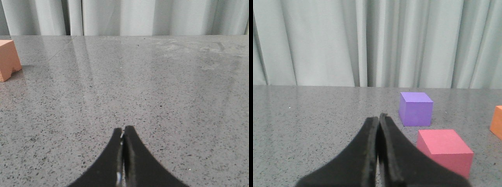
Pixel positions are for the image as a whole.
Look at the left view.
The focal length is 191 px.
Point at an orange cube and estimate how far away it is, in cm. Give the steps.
Location: (8, 59)
Opposite edges: (10, 39), (10, 76)
Size in pixels = 76 - 39 = 37 px
Actual size: about 6.9 cm
Depth = focal length * actual size / size in pixels = 191 * 6.9 / 37 = 35.6 cm
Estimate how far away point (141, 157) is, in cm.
7.9
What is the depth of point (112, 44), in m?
0.552
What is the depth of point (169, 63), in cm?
41.7
